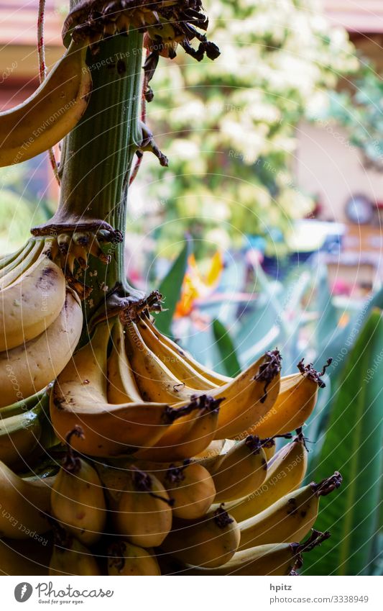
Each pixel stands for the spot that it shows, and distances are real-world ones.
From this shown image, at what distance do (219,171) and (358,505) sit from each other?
2.92m

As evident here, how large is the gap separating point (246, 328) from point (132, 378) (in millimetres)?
929

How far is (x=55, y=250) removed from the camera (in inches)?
17.9

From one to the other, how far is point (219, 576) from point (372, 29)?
317cm

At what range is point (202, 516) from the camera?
43cm

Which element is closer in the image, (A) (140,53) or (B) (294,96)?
(A) (140,53)

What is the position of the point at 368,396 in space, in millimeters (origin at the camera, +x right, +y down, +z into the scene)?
(211, 108, 743)

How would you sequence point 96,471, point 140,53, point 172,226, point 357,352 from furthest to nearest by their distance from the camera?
point 172,226, point 357,352, point 140,53, point 96,471

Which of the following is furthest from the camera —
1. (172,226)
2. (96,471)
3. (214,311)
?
(172,226)

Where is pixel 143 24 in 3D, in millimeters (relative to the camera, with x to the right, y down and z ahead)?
(-33, -190, 423)

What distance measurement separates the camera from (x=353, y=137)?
3.56 meters

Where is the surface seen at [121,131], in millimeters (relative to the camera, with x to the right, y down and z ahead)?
(-54, -134, 479)

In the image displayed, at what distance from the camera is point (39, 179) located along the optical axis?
3.32 metres

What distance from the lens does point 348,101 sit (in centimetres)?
356

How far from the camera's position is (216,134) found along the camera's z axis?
3.65 metres

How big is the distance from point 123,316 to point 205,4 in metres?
3.41

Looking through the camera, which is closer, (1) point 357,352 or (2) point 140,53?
(2) point 140,53

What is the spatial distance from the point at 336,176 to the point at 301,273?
2070 millimetres

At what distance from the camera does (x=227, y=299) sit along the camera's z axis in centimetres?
161

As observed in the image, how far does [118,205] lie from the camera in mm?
486

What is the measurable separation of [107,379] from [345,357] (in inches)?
26.2

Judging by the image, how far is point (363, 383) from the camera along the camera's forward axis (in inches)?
28.8
